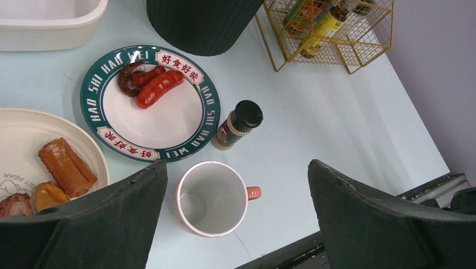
Starting from the middle of the photo, should the arm slide right or left to touch the green-rimmed plate near [164, 131]?
(a) left (b) right
(a)
Suppose the planner flips the frame vertically. Which side, right or left, holds the white plate near [30, 127]?
(a) right (b) left
(b)
